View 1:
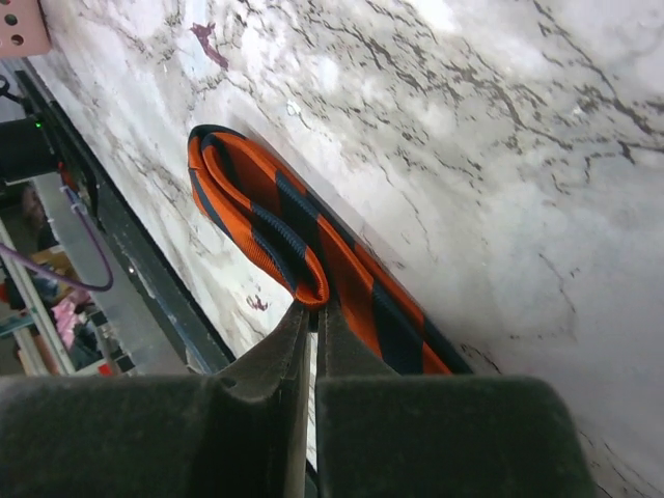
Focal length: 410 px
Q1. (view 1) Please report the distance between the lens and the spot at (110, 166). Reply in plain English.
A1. I'd say 35.7 centimetres.

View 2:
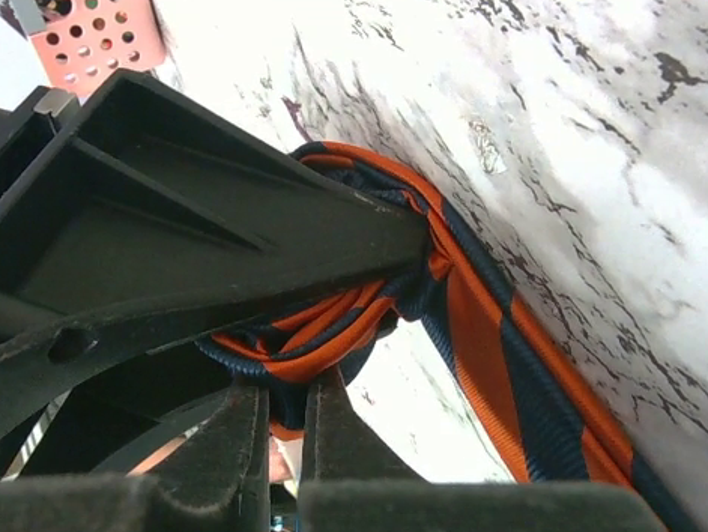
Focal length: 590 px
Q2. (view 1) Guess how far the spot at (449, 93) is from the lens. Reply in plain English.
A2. Somewhere near 9.8 centimetres.

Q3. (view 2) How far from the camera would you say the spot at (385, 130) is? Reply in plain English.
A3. Around 15.0 centimetres.

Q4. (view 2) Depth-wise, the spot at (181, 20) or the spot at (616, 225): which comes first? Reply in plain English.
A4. Closer: the spot at (616, 225)

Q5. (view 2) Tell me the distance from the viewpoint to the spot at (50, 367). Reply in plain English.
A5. 10.4 centimetres or so.

